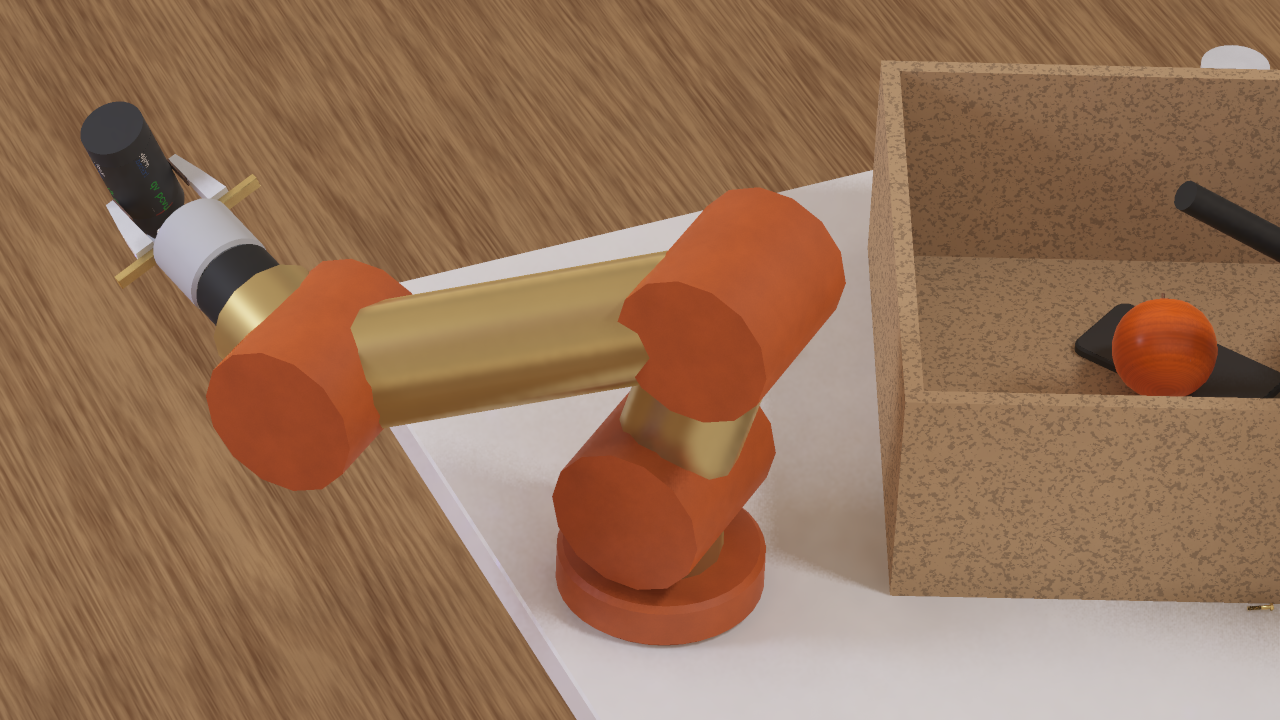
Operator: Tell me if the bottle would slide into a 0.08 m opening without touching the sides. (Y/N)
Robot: Y
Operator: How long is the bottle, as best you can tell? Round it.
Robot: 0.1 m
